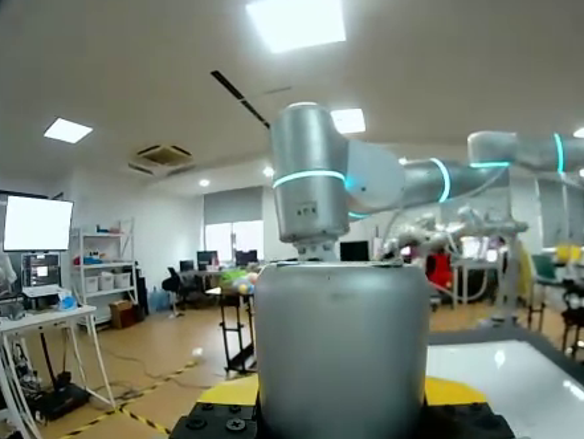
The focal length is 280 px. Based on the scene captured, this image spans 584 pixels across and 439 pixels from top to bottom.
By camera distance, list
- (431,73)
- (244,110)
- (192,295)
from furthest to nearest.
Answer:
(192,295) > (244,110) > (431,73)

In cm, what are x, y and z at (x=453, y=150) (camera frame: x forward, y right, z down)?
(379.7, 245.8, -116.9)

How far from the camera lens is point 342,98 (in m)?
2.816

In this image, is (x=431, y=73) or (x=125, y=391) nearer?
(x=125, y=391)

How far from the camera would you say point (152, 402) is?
156.0 cm

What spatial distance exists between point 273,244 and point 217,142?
7.414 feet

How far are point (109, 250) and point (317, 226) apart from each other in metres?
5.071

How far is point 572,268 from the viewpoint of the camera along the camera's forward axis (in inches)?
102.16

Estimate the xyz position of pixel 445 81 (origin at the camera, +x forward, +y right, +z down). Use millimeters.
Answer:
(2225, 1406, -1424)

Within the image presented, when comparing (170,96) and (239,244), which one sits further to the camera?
(239,244)

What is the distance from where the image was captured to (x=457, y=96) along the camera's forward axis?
2.435m

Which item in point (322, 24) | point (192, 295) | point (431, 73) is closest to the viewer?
point (322, 24)

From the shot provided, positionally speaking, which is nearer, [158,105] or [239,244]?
[158,105]

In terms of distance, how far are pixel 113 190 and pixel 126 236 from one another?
0.861m

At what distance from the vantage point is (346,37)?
72.27 inches

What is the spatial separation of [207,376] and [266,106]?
2.748 meters

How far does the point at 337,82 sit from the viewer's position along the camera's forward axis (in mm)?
2511

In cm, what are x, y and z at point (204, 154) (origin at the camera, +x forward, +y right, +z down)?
(424.0, -140.4, -104.1)

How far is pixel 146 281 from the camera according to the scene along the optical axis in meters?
4.770

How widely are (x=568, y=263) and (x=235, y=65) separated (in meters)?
5.154

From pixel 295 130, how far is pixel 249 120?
3137 millimetres

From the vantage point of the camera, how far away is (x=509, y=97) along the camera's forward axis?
2163 mm

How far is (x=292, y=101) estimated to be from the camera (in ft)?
9.412
